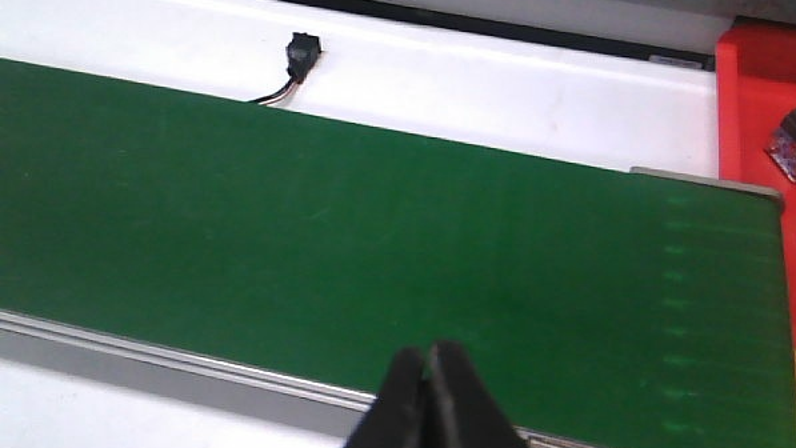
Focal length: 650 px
Is the red tray near 768,63 positioned to the left or right of the gripper in this frame? Format: JSON
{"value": "right"}
What forward advance puts the fingertips level with the red tray near 768,63 in millimetres? Format: JSON
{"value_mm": 377}
Along the gripper frame's vertical axis, how far is the red tray near 768,63 from where the gripper points in millimetres? Format: JSON Use signs: + is down.
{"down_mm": -10}
